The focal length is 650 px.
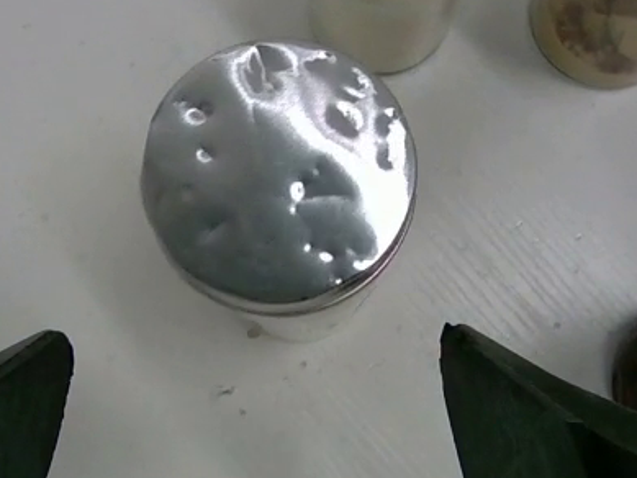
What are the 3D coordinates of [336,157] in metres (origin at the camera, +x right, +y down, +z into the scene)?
(0.003, -0.016, 0.132)

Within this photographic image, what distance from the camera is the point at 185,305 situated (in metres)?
0.273

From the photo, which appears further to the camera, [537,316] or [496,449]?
[537,316]

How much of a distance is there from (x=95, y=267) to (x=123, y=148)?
55mm

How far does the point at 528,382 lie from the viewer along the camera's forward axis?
4.17 inches

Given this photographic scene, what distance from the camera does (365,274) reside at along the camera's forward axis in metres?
0.130

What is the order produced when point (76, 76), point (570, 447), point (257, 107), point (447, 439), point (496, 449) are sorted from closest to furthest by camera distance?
point (570, 447) < point (496, 449) < point (257, 107) < point (447, 439) < point (76, 76)

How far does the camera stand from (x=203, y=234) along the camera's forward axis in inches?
5.05

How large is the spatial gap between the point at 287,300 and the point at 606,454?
6.5cm

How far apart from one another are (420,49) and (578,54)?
0.066 metres

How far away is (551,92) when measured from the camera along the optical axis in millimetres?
292

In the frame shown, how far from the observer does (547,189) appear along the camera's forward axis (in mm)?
284

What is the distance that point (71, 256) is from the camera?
0.277 m

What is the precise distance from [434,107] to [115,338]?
17.1cm

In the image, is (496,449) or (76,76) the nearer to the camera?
(496,449)

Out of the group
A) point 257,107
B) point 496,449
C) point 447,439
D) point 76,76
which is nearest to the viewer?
point 496,449

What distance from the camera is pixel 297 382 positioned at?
0.267 meters

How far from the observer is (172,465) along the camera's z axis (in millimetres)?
260

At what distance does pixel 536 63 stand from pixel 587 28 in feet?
0.110

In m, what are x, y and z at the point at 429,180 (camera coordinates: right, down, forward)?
(0.048, -0.025, 0.284)

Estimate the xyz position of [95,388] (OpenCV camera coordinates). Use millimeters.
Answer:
(-94, 63, 266)

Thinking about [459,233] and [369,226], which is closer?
[369,226]

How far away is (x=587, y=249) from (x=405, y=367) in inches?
3.60
